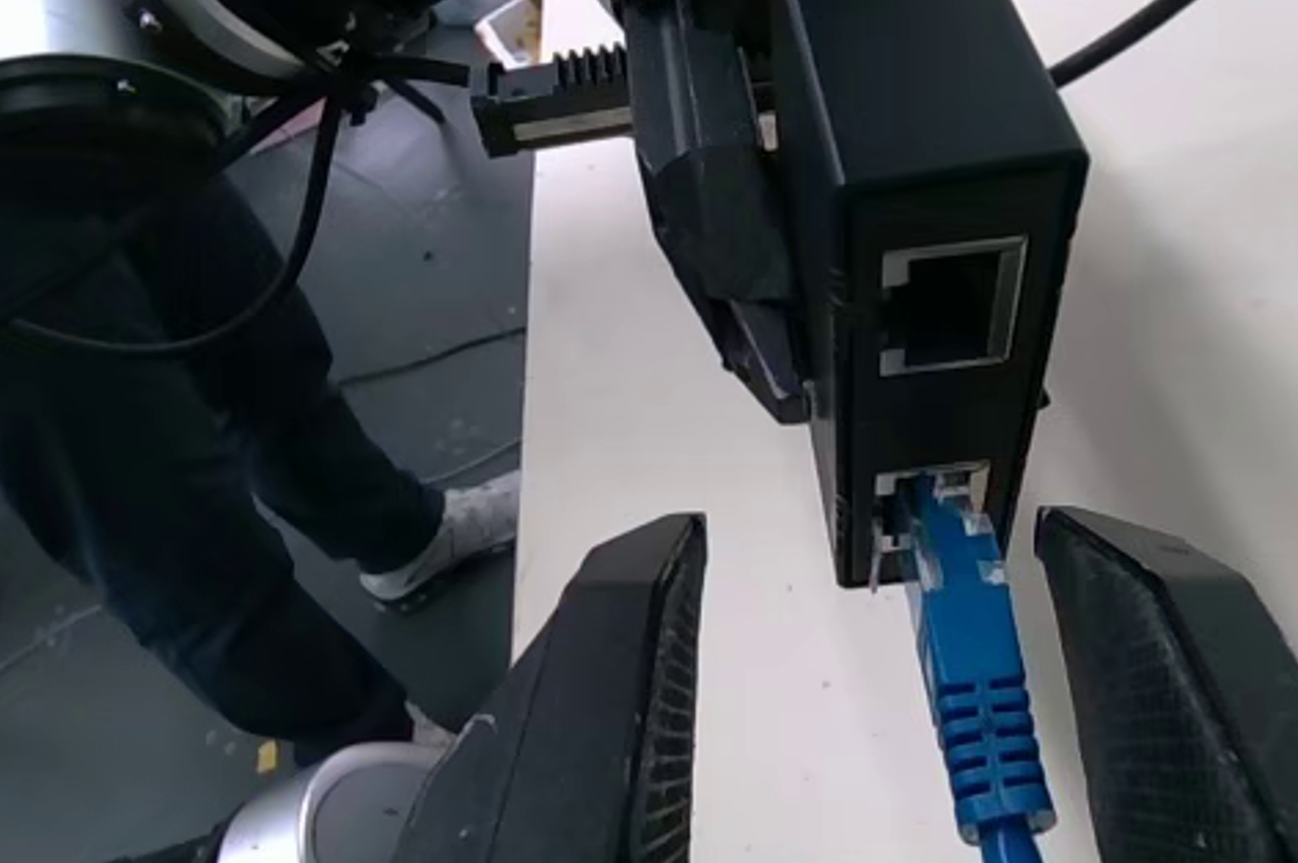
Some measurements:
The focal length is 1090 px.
the port at 947,295 measured width: 0.5 inches
the port at 947,295 range from camera: 4.0 inches
